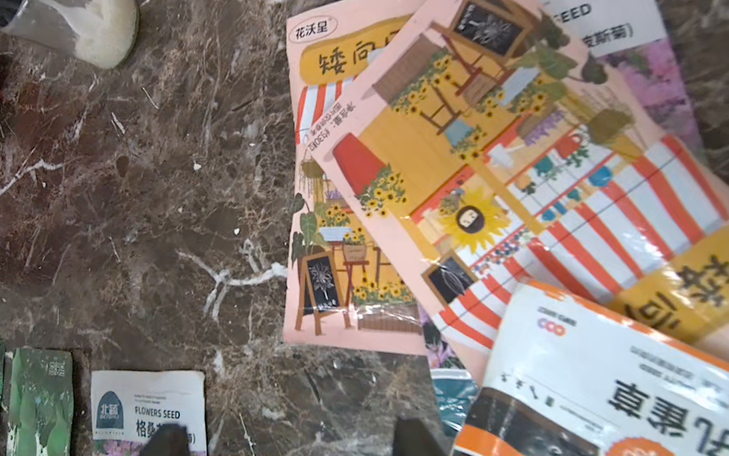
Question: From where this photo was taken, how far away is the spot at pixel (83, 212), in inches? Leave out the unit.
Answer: 13.6

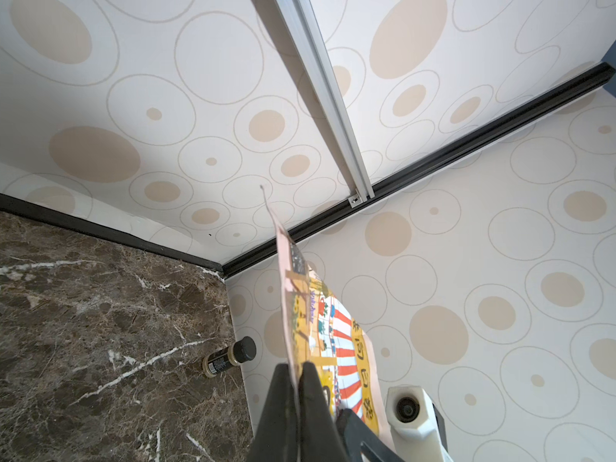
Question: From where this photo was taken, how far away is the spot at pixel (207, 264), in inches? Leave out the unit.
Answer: 26.4

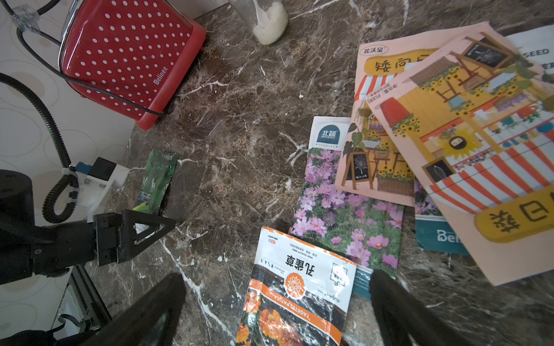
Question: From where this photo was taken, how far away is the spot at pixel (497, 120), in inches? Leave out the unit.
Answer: 5.9

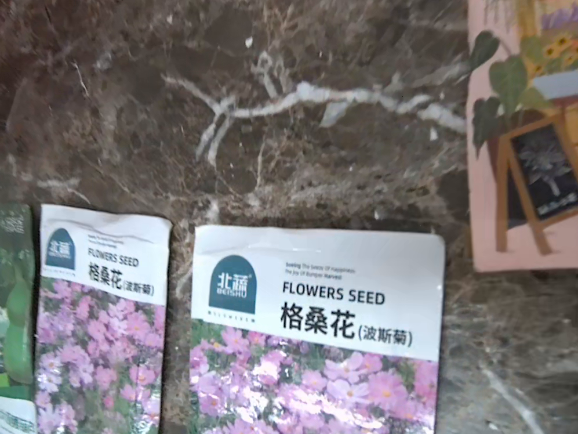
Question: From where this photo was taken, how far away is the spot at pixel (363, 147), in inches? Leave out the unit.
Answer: 6.2

